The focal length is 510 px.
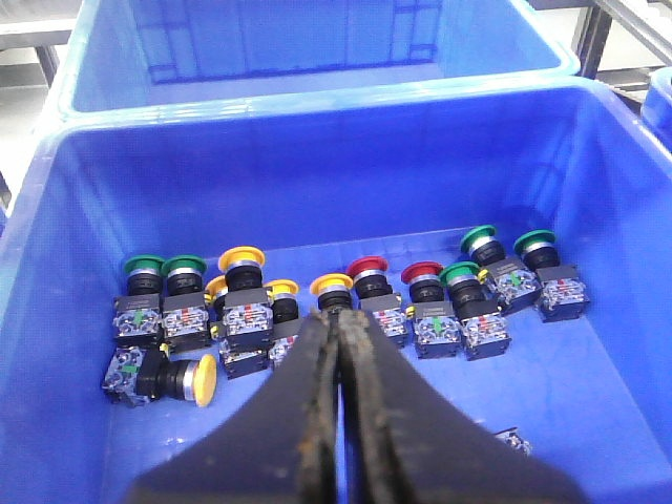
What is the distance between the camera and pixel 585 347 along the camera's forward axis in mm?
429

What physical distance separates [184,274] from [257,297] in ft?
0.268

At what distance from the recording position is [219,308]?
16.73 inches

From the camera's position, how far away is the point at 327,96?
39.8 cm

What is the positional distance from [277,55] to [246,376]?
44.9cm

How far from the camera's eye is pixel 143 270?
1.439ft

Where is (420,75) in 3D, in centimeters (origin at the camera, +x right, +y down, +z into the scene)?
(11.5, -21.1, 70.9)

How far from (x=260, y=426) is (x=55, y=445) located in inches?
11.60

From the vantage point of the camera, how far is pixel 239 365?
0.400 meters

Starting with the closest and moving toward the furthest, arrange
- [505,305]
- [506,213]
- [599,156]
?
[599,156] → [505,305] → [506,213]

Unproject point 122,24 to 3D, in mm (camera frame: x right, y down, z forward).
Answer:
(-238, -226, 576)

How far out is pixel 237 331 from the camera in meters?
0.377

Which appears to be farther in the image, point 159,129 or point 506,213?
point 506,213

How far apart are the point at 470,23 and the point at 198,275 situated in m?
0.422

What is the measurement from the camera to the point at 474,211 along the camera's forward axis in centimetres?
50.2

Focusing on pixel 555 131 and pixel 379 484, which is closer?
pixel 379 484

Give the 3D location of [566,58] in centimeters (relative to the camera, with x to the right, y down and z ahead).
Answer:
(19.3, -14.3, 43.7)

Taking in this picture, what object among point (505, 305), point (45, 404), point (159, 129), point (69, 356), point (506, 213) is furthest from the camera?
point (506, 213)

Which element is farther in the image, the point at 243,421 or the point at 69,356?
the point at 69,356

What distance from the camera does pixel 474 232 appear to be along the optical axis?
46.8 centimetres

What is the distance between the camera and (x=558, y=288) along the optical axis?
1.425 feet

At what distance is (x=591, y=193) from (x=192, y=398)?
350 mm

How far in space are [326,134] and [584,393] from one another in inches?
11.17
